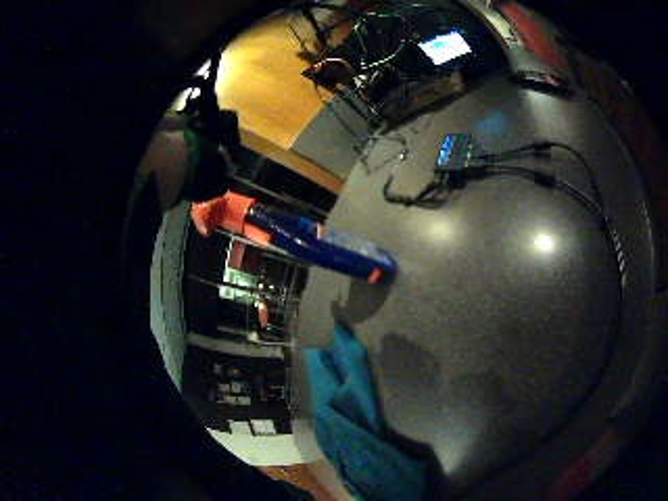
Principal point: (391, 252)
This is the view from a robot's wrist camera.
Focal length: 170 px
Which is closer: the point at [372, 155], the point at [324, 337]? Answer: The point at [324, 337]
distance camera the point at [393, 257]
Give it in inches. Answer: 9.1 inches
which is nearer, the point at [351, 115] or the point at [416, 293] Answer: The point at [416, 293]
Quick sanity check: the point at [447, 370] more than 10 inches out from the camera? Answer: No
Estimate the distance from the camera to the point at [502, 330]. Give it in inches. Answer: 4.5 inches
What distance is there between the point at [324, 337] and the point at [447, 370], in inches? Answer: 10.0 inches
